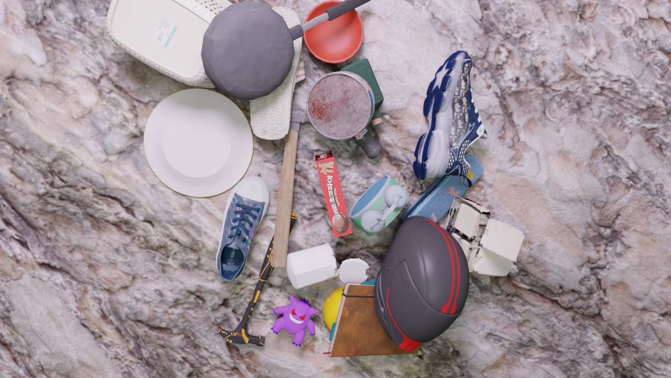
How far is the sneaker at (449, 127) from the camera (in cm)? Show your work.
Opposite edges: (461, 50), (437, 177)
Actual size across the view ≈ 26.4 cm
Size in the image = √((461 - 437)² + (177 - 50)²) = 129 px
Focal length ≈ 480 px
Distance from the camera = focal length × actual size / size in the image = 480 × 26.4 / 129 = 98.2 cm
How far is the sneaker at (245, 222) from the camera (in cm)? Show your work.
Opposite edges: (260, 177), (220, 277)
Actual size across the view ≈ 22.5 cm
Size in the image = √((260 - 220)² + (277 - 177)²) = 108 px
Distance from the camera = focal length × actual size / size in the image = 480 × 22.5 / 108 = 100.0 cm
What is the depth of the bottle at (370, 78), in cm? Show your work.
Opposite edges: (348, 64), (381, 121)
Actual size across the view ≈ 13.5 cm
Size in the image = √((381 - 348)² + (121 - 64)²) = 66 px
Distance from the camera = focal length × actual size / size in the image = 480 × 13.5 / 66 = 98.2 cm
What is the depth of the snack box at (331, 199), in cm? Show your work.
Opposite edges: (323, 153), (343, 235)
Actual size across the view ≈ 17.3 cm
Size in the image = √((343 - 323)² + (235 - 153)²) = 84 px
Distance from the camera = focal length × actual size / size in the image = 480 × 17.3 / 84 = 98.9 cm
